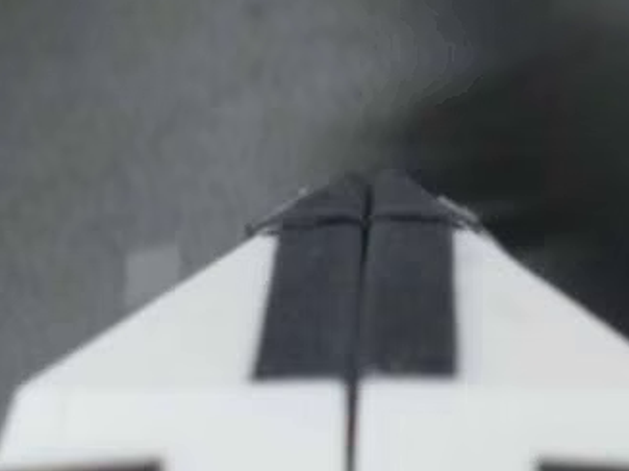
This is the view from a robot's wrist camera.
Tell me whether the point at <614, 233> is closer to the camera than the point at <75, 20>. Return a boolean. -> true
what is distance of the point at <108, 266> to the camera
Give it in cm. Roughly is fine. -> 41 centimetres
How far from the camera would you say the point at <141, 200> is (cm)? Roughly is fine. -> 43 centimetres
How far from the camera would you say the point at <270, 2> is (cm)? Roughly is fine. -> 47 centimetres
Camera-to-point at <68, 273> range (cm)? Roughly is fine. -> 41 centimetres
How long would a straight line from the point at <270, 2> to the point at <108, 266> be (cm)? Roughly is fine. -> 13 centimetres
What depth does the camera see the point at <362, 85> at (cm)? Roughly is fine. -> 43 centimetres
